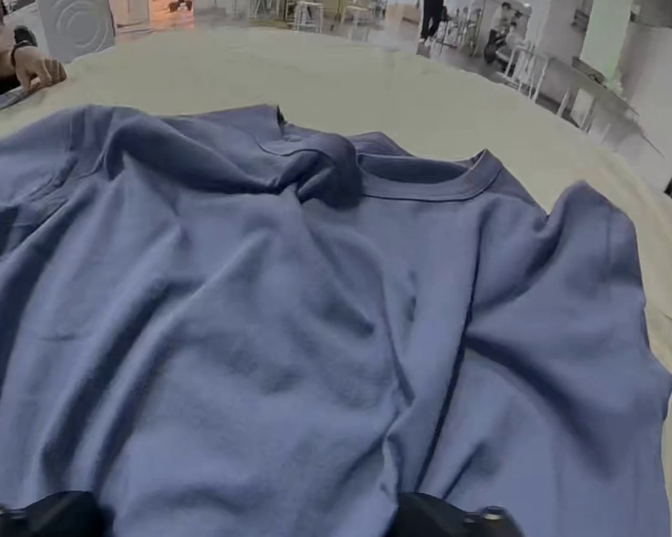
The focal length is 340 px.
- Calculate the distance from the spot at pixel 463,240 to the spot at pixel 98,308. Measure in centimeters.
- Roughly 22.2 cm.
- From where the camera sits, does the spot at pixel 173,250 lie nearer than the spot at pixel 274,175? Return a boolean.
- true
- Is the spot at pixel 50,345 less than 6.3 cm out from the lens? Return a boolean.
- false
- Camera-to-spot at pixel 98,308 range, in centimeters?
- 14.2 cm.
